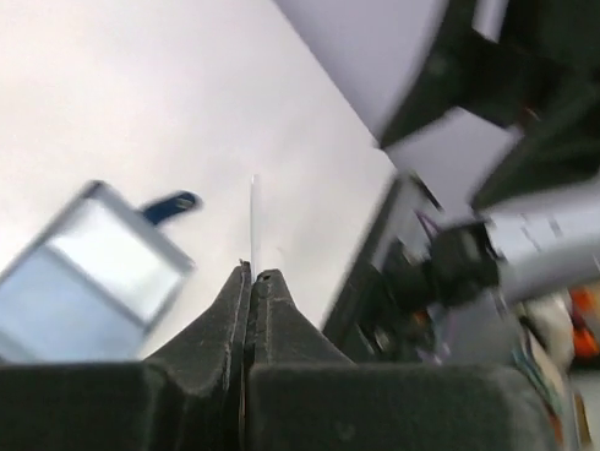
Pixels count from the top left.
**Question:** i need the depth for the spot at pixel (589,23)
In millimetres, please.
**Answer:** 239 millimetres.

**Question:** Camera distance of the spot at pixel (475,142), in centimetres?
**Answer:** The spot at pixel (475,142) sits about 79.9 centimetres away.

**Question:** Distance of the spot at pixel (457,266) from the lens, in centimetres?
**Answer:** 54.3 centimetres.

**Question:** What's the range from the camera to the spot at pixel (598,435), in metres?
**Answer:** Roughly 2.471 metres.

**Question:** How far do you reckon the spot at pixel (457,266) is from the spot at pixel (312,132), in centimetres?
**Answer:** roughly 27.1 centimetres

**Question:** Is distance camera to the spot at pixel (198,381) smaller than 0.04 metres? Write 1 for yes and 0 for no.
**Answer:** 0

